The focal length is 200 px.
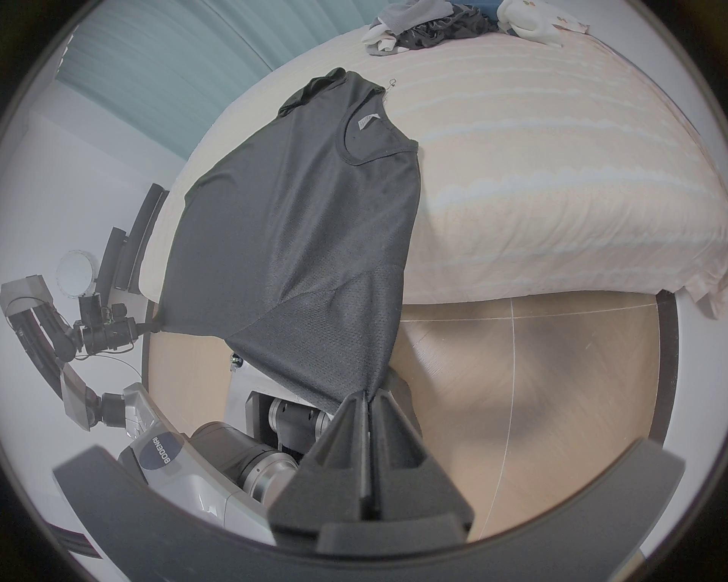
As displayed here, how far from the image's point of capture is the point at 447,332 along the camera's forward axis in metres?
0.500

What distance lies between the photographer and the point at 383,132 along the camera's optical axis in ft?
0.604

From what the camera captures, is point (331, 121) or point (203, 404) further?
point (203, 404)

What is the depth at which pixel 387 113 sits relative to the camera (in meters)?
0.196

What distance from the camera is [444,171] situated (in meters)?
0.149

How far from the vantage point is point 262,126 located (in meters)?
0.341

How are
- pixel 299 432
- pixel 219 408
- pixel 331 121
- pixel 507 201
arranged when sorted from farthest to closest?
pixel 219 408, pixel 299 432, pixel 331 121, pixel 507 201

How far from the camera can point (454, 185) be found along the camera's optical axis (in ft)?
0.476

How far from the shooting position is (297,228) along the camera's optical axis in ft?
0.639

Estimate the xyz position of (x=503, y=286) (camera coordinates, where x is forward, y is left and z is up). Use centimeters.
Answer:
(23.5, -19.3, 0.7)

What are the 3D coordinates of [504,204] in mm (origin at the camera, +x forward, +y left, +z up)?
(133, -117, 72)

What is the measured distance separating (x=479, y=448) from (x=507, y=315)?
358 millimetres

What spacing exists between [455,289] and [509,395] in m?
0.381

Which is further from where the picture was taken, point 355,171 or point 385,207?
point 355,171

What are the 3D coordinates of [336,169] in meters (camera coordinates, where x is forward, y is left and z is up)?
(0.189, 0.029, 0.131)

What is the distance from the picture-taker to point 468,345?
0.468 meters

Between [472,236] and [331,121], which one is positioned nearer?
[472,236]

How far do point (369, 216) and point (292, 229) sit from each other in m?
0.090

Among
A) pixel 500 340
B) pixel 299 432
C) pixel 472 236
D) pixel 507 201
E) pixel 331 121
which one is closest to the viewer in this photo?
pixel 507 201

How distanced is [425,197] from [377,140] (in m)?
0.094

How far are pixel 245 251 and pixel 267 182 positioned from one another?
0.107m

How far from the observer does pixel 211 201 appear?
0.326 metres

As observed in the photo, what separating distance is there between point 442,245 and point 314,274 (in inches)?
4.77
